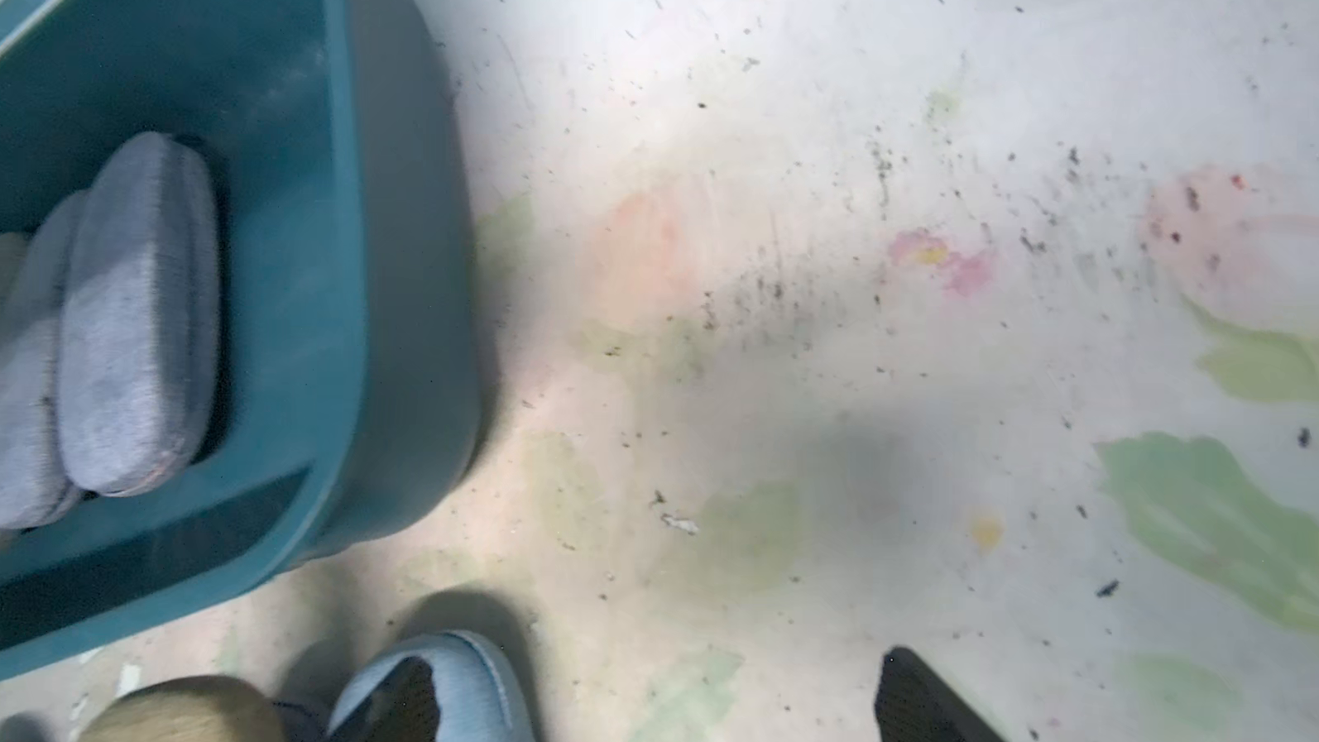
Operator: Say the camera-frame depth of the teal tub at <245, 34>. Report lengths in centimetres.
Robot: The depth is 26.1 centimetres.
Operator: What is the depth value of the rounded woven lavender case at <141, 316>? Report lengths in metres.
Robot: Roughly 0.231 metres.
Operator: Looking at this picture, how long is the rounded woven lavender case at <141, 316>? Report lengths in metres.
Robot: My estimate is 0.158 metres.
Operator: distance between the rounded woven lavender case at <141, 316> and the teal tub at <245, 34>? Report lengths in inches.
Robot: Best guess: 5.1 inches.
